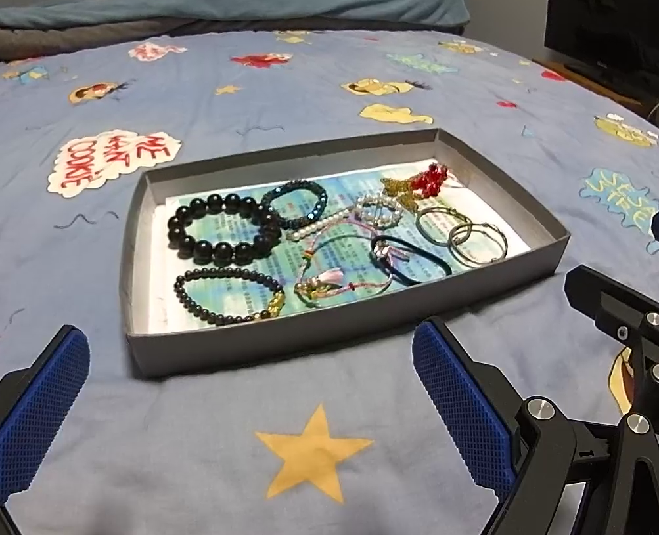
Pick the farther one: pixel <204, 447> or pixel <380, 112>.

Pixel <380, 112>

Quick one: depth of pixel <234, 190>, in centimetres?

34.6 centimeters

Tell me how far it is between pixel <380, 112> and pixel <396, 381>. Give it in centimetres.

39.7 centimeters

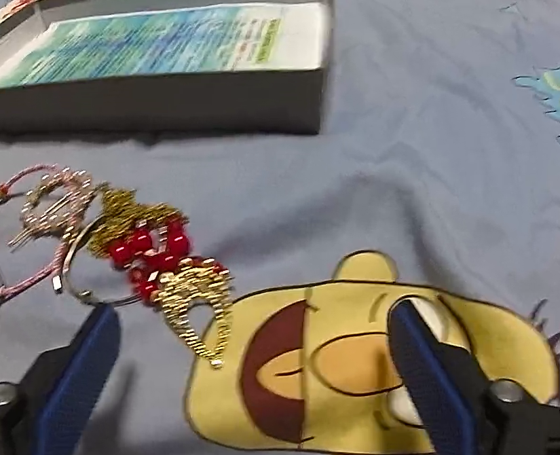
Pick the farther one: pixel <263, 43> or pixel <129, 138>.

Pixel <263, 43>

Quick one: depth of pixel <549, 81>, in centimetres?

24.5 centimeters

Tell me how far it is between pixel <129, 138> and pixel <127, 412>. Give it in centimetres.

14.1 centimeters

